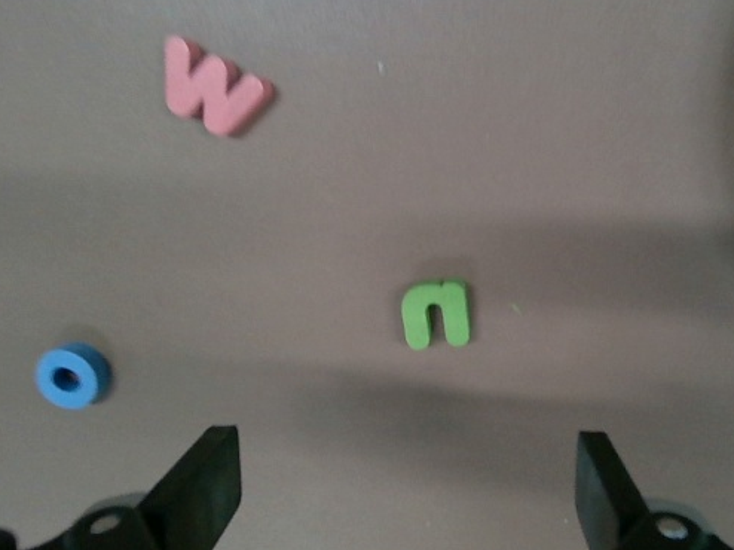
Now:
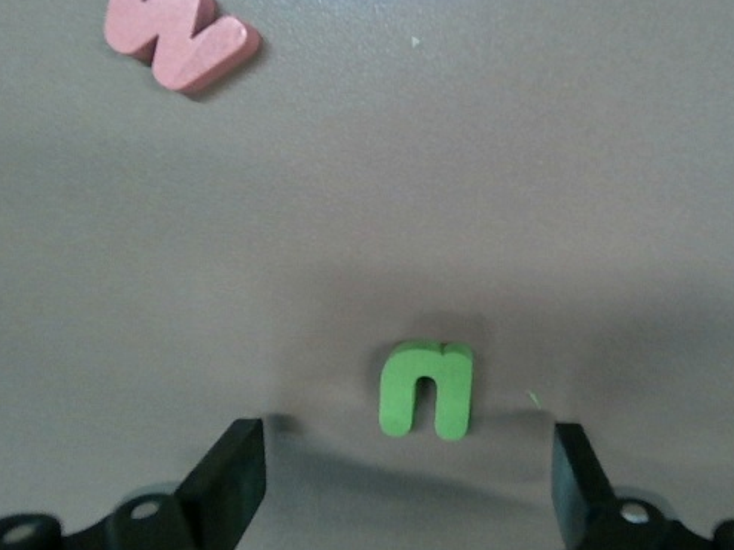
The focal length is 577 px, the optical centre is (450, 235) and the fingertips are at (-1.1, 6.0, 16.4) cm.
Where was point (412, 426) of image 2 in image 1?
[430, 340]
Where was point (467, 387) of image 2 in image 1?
[463, 307]
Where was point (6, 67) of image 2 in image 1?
[105, 138]
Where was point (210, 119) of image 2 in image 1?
[248, 149]
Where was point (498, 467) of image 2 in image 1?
[499, 360]
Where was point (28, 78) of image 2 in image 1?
[121, 143]
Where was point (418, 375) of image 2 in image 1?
[427, 304]
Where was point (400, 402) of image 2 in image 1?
[418, 325]
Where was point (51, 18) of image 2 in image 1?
[128, 99]
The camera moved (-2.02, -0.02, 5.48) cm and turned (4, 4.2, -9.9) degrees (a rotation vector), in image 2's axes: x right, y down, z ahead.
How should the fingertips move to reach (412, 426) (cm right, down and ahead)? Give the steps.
Same point in image 1: (430, 340)
Lens distortion: small
Corrected for the turn = (430, 340) rotated by (-4, -4.2, 9.9) degrees = (365, 374)
Disparity in y = 374 - 426 = -52 px
Pixels from centre = 374 - 235 = 139 px
Depth = (focal length * move down - pixels from centre * move ahead) / disparity = (577 * (-0.02) - 139 * 5.48) / (-52) = (-11.54 - 761.72) / (-52) = -773.26 / (-52) = 14.9 cm
Right of the camera = (x - centre x) * depth / focal length = (412 - 450) * 14.9 / 577 = -1.0 cm
Down from the camera = (y - centre y) * depth / focal length = (426 - 235) * 14.9 / 577 = 4.9 cm
From the fingertips = (right, down, depth) - fingertips = (-1.0, 4.9, 14.9) - (-1.1, 6.0, 16.4) = (0.1, -1.1, -1.5) cm
Would the fingertips close on that exact spot? maybe
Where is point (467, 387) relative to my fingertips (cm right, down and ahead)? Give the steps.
Same point in image 1: (463, 307)
Lens distortion: small
Corrected for the turn = (463, 307) rotated by (-4, -4.2, 9.9) degrees = (405, 346)
Disparity in x = 405 - 467 = -62 px
Pixels from centre = 405 - 450 = -45 px
Depth = (focal length * move right - pixels from centre * move ahead) / disparity = (577 * (-2.02) - (-45) * 5.48) / (-62) = (-1165.54 - (-246.6)) / (-62) = -918.94 / (-62) = 14.8 cm
Right of the camera = (x - centre x) * depth / focal length = (467 - 450) * 14.8 / 577 = 0.4 cm
Down from the camera = (y - centre y) * depth / focal length = (387 - 235) * 14.8 / 577 = 3.9 cm
From the fingertips = (right, down, depth) - fingertips = (0.4, 3.9, 14.8) - (-1.1, 6.0, 16.4) = (1.5, -2.1, -1.6) cm
Would the fingertips close on that exact spot? no
